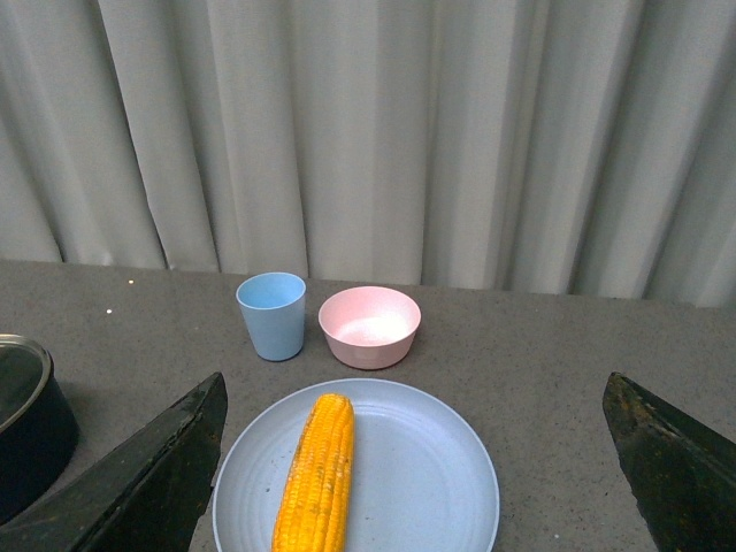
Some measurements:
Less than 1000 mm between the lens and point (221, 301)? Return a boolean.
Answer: True
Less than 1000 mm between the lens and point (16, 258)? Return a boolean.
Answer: True
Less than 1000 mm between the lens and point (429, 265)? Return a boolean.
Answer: True
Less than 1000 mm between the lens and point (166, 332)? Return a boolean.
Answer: True
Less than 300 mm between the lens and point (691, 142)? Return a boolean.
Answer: False
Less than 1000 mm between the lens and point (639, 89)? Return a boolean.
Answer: True
